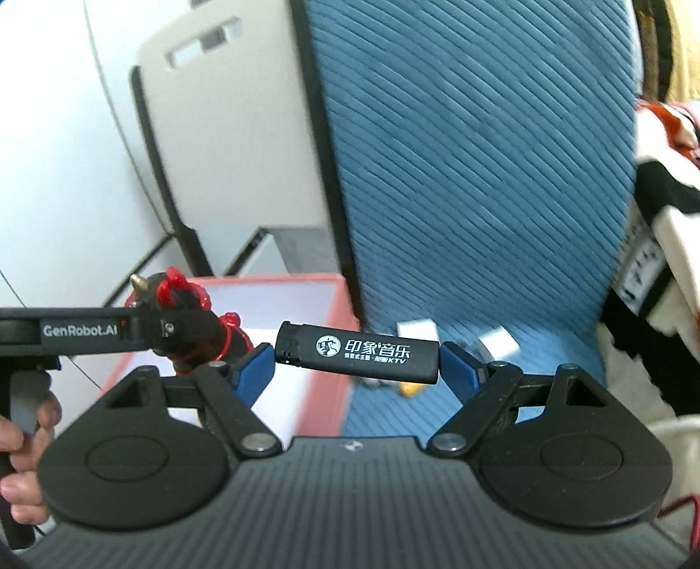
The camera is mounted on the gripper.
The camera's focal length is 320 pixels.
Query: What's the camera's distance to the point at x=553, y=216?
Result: 0.323 meters
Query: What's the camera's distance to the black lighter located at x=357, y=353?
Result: 0.135 meters
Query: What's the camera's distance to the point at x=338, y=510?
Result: 0.040 meters
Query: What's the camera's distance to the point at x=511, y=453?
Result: 0.050 meters
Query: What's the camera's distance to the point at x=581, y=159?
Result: 0.276 meters
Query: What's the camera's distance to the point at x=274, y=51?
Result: 0.298 meters
